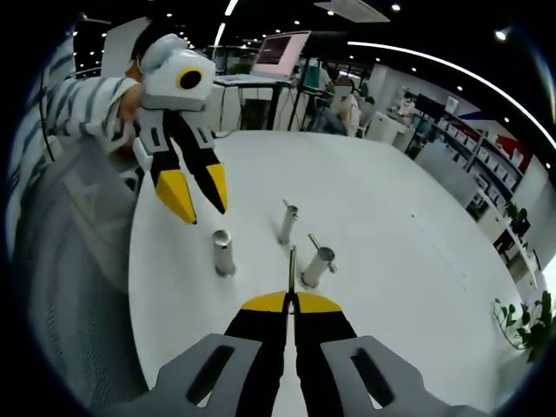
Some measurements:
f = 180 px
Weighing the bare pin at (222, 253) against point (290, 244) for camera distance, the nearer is the bare pin at (222, 253).
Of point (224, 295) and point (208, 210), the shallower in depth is point (224, 295).
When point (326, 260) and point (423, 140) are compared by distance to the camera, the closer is point (326, 260).
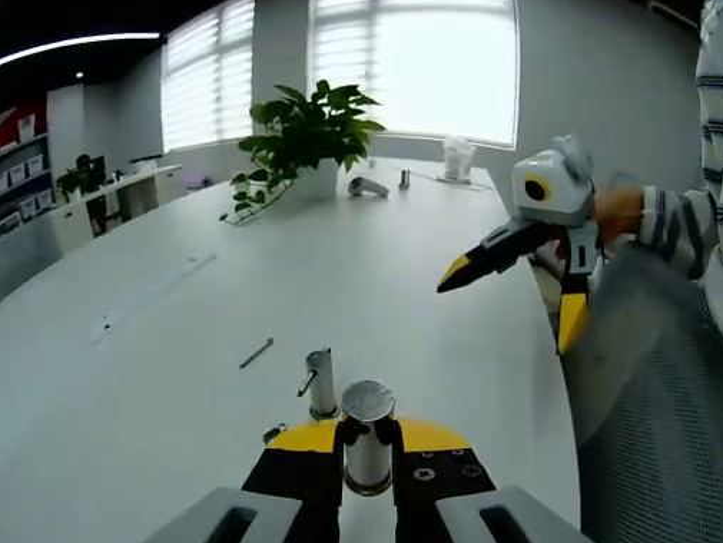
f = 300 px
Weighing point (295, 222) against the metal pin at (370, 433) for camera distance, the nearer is the metal pin at (370, 433).
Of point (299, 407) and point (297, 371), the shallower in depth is point (299, 407).
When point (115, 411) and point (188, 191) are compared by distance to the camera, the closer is point (115, 411).
